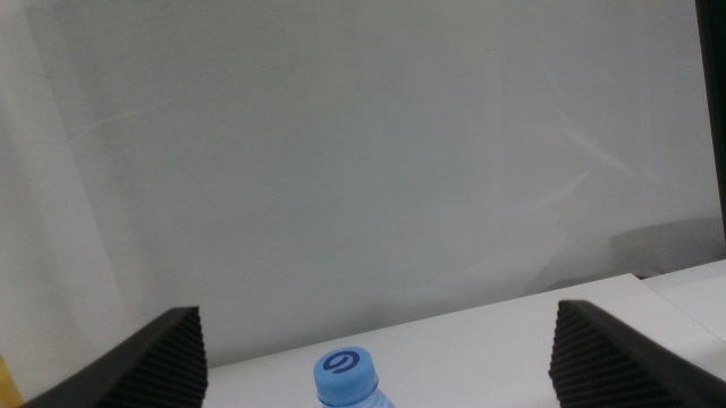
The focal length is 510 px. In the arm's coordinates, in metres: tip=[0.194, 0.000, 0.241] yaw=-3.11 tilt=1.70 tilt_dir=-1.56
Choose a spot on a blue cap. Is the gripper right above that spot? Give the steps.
Blue cap: at (345, 374)
Where the gripper would land: below the image
Error right in the image ~ -0.032 m
Error up in the image ~ 0.127 m
Image right, in the arm's axes = (cos(yaw), sin(yaw)) = (cos(-3.11), sin(-3.11)) = (-1.000, -0.032)
Image up, in the arm's axes = (-sin(yaw), cos(yaw)) = (0.032, -1.000)
Move = error right * image right + error up * image up = -0.032 * (-1.000, -0.032) + 0.127 * (0.032, -1.000) = (0.036, -0.126) m
Goal = tip + move = (0.194, 0.000) + (0.036, -0.126) = (0.230, -0.126) m
Distance to move = sqrt(0.036**2 + (-0.126)**2) = 0.131 m
Lined up (within 0.02 m)? 0.131 >= 0.02, so no
